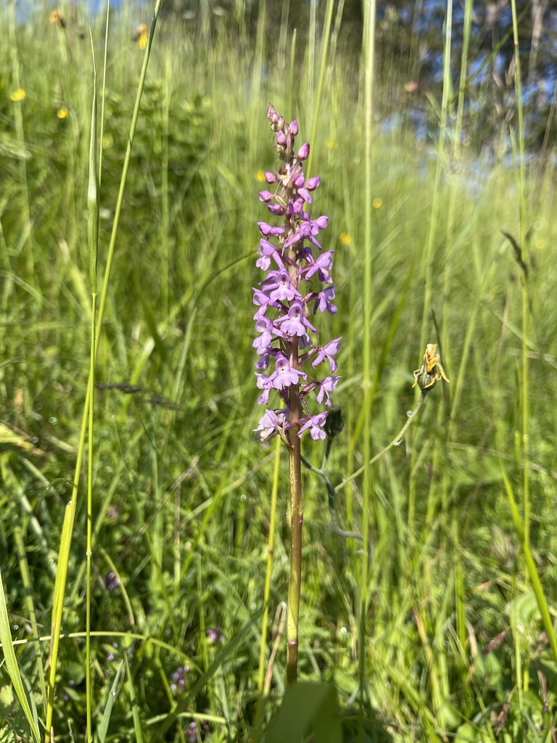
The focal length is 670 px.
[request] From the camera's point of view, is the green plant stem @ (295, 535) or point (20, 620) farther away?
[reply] point (20, 620)
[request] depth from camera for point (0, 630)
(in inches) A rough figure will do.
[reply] 9 in
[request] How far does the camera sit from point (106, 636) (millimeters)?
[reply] 330 mm
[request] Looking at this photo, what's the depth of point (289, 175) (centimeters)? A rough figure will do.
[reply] 23 cm
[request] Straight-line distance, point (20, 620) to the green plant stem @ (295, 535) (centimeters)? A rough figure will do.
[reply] 16 cm
